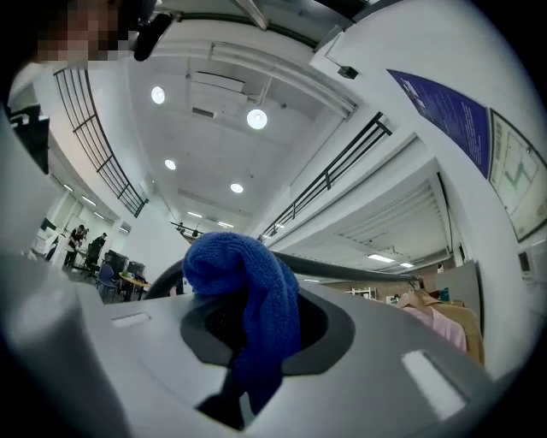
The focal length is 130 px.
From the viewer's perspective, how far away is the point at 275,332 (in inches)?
2.48

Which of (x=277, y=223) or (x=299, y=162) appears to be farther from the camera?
(x=277, y=223)

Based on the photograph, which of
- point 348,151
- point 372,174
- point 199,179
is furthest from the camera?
point 199,179

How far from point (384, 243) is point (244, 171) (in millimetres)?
4742

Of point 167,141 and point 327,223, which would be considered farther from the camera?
point 167,141

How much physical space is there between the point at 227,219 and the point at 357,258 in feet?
21.257

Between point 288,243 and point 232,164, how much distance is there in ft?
11.049

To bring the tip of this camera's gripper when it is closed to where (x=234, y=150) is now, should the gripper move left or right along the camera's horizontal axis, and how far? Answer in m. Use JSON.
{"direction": "left", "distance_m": 1.254}

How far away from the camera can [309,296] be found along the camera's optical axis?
0.076m

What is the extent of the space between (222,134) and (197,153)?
1281 millimetres

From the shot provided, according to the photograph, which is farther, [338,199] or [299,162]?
[299,162]

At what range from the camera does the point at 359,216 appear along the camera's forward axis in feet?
4.684

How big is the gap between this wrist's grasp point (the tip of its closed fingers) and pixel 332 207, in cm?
182.1

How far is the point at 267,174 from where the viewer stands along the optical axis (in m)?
4.540

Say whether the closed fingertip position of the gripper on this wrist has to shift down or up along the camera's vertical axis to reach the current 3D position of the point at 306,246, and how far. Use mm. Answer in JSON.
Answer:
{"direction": "down", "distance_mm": 587}

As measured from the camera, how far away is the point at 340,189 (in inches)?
60.04

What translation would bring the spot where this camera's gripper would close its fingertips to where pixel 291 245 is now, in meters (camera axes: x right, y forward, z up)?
(0.380, 2.526, -0.538)

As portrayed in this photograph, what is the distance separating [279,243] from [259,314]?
3254 mm

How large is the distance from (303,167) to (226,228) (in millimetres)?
5822

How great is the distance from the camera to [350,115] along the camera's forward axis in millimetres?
2166

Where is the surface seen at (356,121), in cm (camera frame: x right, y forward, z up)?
(165.8, 196.7, 191.5)

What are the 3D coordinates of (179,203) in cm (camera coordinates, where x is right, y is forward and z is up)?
(-516.7, 616.9, 74.4)

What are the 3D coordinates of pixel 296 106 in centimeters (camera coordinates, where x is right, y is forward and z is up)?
(57.3, 271.4, 284.5)

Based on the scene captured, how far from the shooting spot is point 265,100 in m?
2.632

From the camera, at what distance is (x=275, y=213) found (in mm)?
4896

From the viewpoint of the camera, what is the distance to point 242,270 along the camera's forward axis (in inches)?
3.01

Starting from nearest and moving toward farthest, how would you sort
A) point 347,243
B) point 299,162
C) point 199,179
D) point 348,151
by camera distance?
point 348,151
point 347,243
point 299,162
point 199,179
